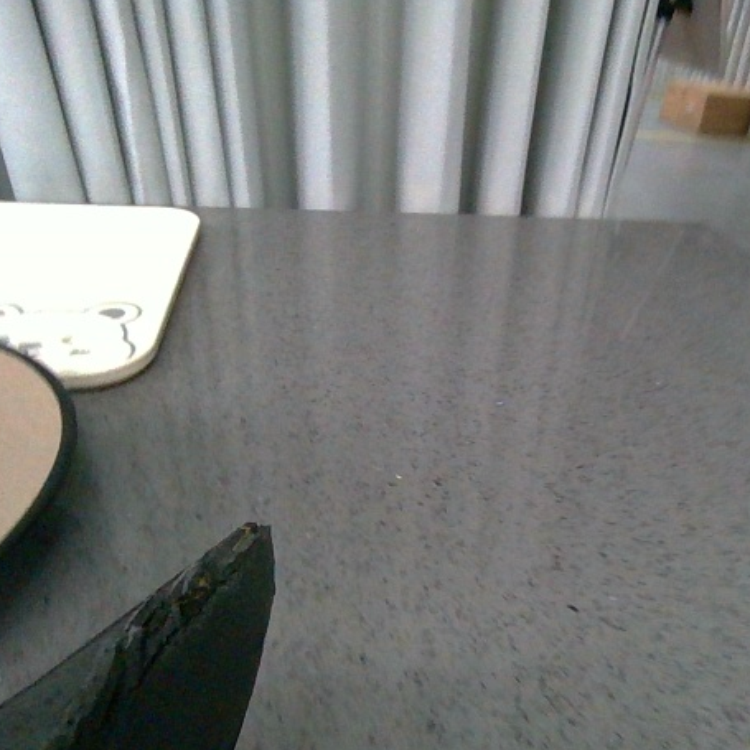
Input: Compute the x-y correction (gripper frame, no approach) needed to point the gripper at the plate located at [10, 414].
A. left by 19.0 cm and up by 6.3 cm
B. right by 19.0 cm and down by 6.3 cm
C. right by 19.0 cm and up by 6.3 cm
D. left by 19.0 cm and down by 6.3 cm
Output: D
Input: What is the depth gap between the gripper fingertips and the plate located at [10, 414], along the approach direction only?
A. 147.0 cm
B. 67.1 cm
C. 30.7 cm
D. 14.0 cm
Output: D
